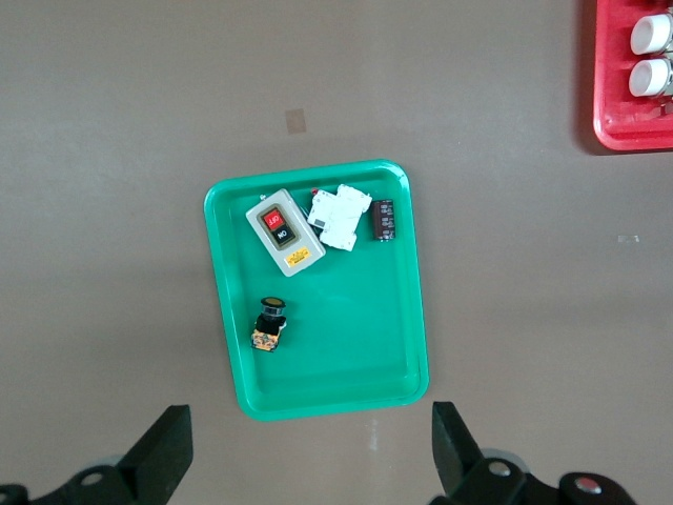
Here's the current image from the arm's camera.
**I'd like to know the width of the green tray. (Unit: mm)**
about 263 millimetres

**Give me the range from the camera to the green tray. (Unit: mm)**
about 576 millimetres

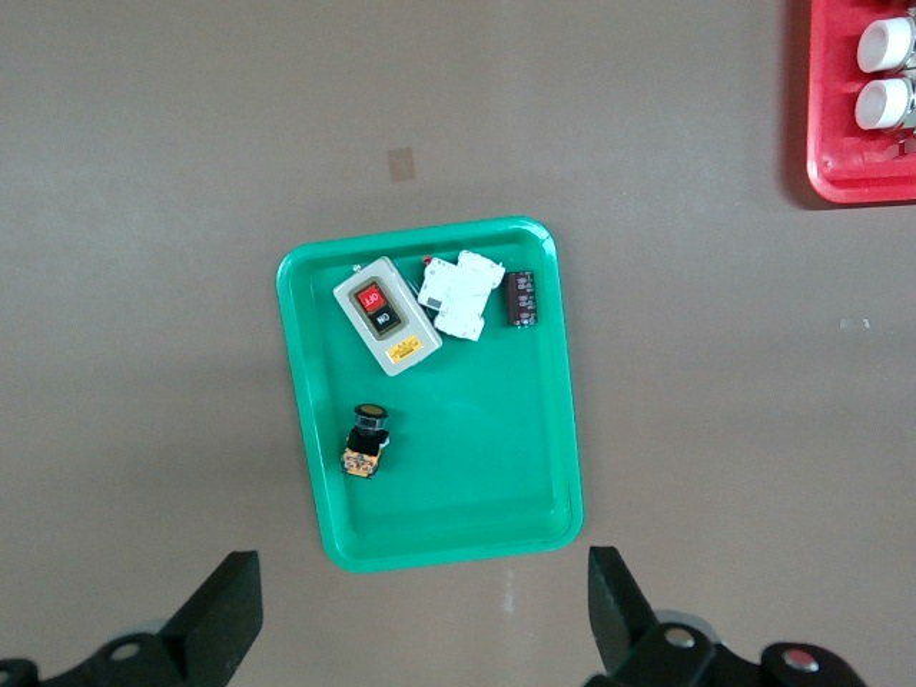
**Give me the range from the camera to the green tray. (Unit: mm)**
about 576 millimetres

